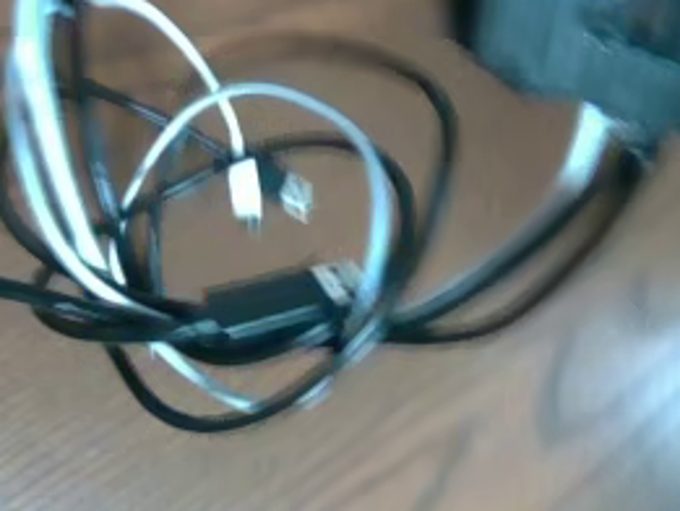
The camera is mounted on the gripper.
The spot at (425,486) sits 14.8 inches from the camera.
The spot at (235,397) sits 12.9 inches from the camera.
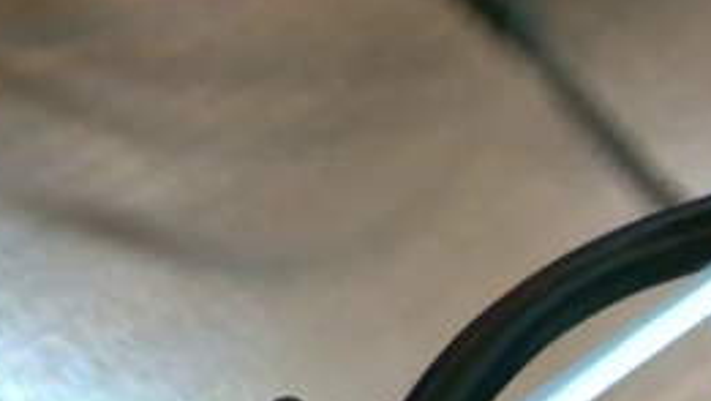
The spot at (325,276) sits 7.9 inches from the camera.
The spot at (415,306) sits 8.6 inches from the camera.
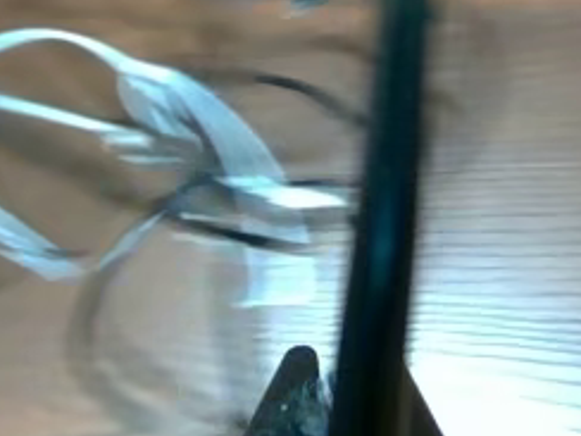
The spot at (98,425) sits 15.9 inches from the camera.
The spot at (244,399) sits 14.7 inches from the camera.
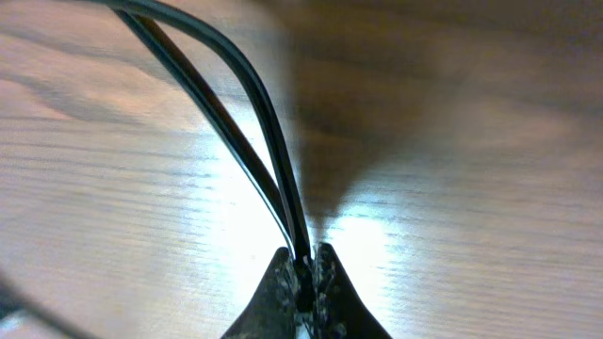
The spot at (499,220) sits 4.0 inches from the camera.
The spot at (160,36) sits 3.5 inches from the camera.
